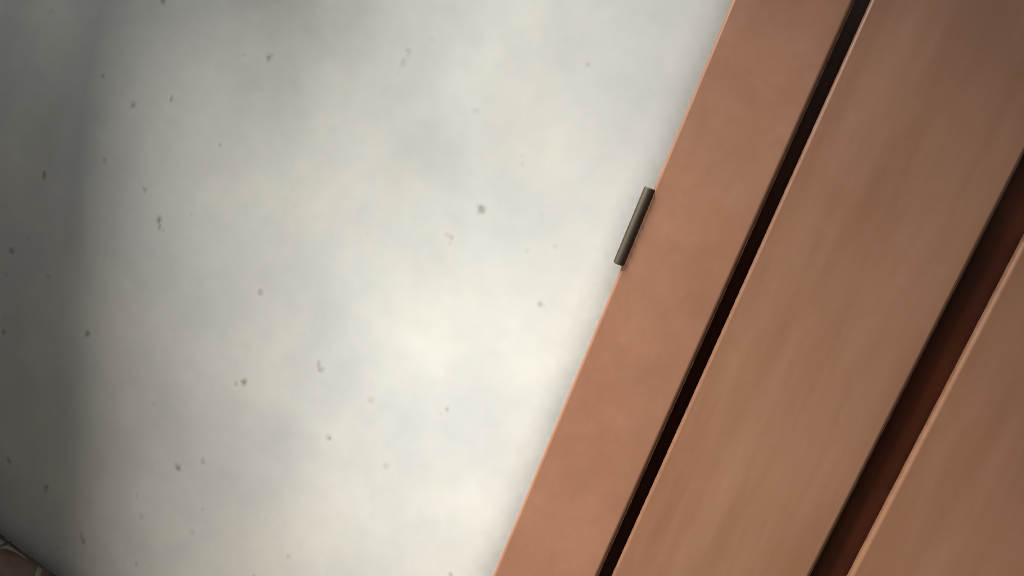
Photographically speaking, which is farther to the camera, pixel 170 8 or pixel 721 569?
pixel 170 8

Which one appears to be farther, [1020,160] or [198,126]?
[198,126]

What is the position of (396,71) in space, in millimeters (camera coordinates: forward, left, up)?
(829, 134, 250)

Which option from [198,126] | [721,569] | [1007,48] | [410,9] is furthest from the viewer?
[198,126]

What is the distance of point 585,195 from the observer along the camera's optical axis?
2.491ft

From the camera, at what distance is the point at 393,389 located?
849mm

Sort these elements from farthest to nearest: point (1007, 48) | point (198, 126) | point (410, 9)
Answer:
point (198, 126), point (410, 9), point (1007, 48)

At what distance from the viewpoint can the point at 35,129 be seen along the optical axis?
3.379 ft

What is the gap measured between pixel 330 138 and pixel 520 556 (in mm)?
527

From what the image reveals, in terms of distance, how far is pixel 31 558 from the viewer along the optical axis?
1.07 m

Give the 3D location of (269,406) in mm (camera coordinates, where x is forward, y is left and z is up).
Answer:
(912, 309, -151)

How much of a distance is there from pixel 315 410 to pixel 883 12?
2.421ft

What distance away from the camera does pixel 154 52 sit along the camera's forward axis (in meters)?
0.95

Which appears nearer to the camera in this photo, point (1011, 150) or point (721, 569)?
point (1011, 150)

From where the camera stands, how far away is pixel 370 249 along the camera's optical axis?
851 mm

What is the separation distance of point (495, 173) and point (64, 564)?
2.853ft

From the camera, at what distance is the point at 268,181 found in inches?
35.29

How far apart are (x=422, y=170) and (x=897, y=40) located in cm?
48.8

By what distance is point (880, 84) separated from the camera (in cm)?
62.5

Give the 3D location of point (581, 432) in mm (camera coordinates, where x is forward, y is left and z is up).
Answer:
(727, -71, -147)

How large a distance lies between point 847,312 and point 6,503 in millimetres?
1196

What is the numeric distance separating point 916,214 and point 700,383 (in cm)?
24.0

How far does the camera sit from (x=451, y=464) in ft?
2.71
